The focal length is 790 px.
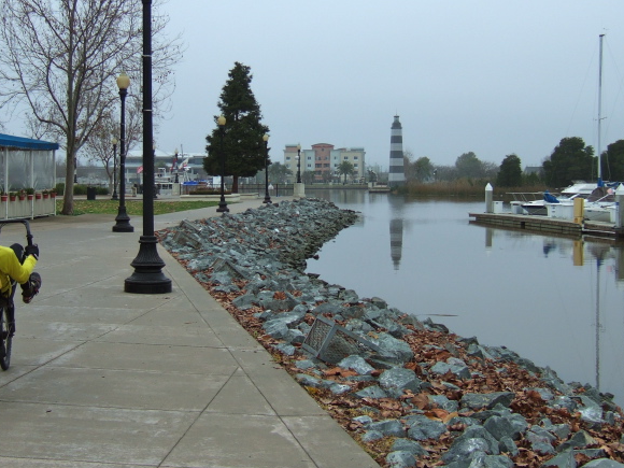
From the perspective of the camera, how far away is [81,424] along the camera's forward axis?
17.9 ft

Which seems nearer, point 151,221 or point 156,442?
point 156,442

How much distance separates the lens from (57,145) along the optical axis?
3003 cm

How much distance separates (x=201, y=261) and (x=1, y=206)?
1333cm

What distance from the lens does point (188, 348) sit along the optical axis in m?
8.14

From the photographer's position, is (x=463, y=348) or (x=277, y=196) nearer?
(x=463, y=348)

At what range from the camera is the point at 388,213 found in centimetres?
5774

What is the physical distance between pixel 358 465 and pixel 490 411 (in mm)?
2162

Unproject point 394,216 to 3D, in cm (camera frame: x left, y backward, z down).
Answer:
(-545, -5332, -115)

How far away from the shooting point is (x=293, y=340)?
8984mm

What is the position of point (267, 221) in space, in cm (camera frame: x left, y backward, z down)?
(193, -3404, -56)

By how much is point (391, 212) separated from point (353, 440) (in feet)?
178

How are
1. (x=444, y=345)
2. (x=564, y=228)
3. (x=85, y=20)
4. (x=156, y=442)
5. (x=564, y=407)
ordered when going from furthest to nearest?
(x=564, y=228) → (x=85, y=20) → (x=444, y=345) → (x=564, y=407) → (x=156, y=442)

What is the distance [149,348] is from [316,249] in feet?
72.7

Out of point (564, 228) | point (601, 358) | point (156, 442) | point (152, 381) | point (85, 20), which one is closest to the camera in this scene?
point (156, 442)

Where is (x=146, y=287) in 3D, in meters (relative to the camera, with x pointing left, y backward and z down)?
(2.42, -11.49, 0.79)

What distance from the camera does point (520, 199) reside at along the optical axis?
6913 centimetres

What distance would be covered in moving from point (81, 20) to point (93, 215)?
309 inches

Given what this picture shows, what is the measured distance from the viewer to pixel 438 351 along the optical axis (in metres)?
10.1

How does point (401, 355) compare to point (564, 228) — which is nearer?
point (401, 355)

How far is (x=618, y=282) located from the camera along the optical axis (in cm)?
2340

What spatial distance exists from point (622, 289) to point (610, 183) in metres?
44.2

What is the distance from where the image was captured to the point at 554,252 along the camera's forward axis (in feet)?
107
